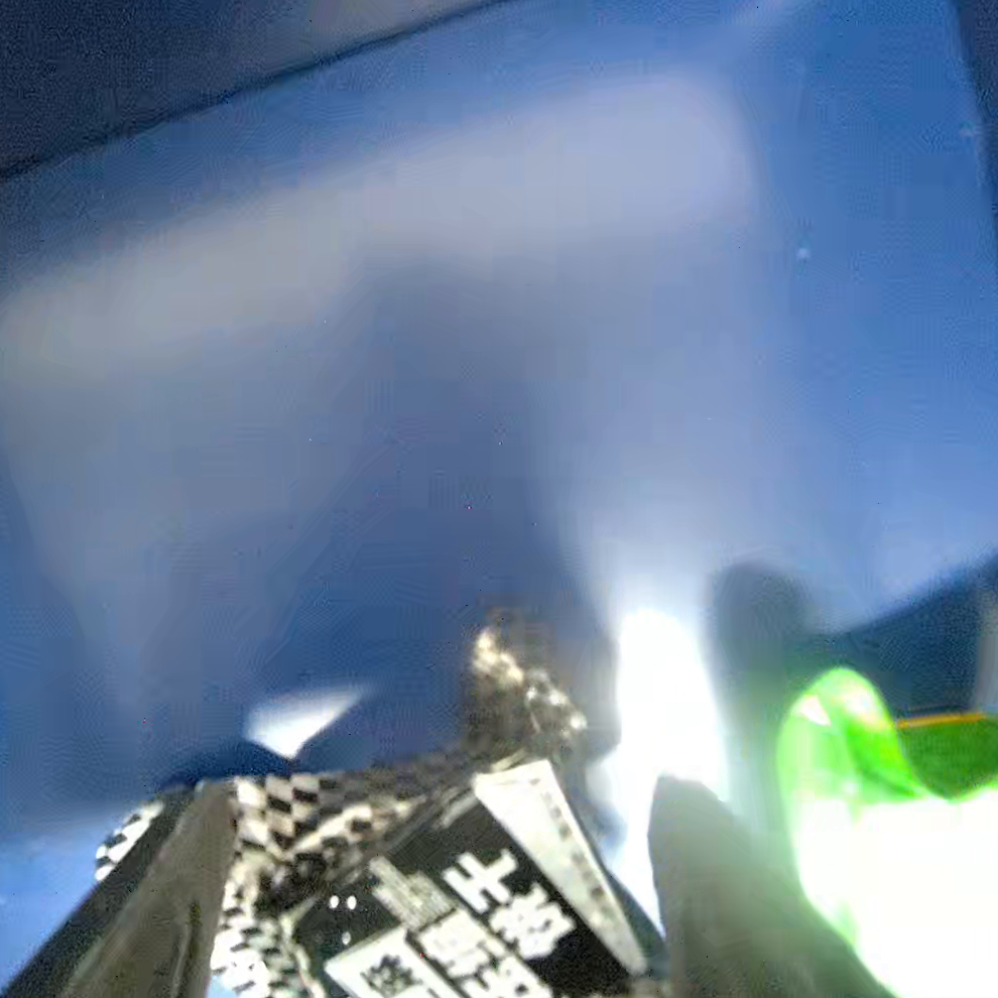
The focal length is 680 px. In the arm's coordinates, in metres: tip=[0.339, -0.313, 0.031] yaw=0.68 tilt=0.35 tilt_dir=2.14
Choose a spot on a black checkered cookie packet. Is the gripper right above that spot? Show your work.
Black checkered cookie packet: pixel (315, 822)
Going straight down, the gripper lands at: (448, 800)
Offset right in the image ≈ -0.021 m
Offset up in the image ≈ -0.008 m
Image right, in the arm's axes = (cos(yaw), sin(yaw)) = (cos(0.68), sin(0.68)) = (0.778, 0.629)
Image up, in the arm's axes = (-sin(yaw), cos(yaw)) = (-0.629, 0.778)
Move = offset right · image right + offset up · image up = -0.021 · (0.778, 0.629) + (-0.008) · (-0.629, 0.778) = (-0.011, -0.019) m
New position = tip + move = (0.339, -0.313) + (-0.011, -0.019) = (0.328, -0.332) m
Distance to move = √((-0.011)² + (-0.019)²) = 0.022 m
Lined up (within 0.02 m)? 0.022 ≥ 0.02, so no
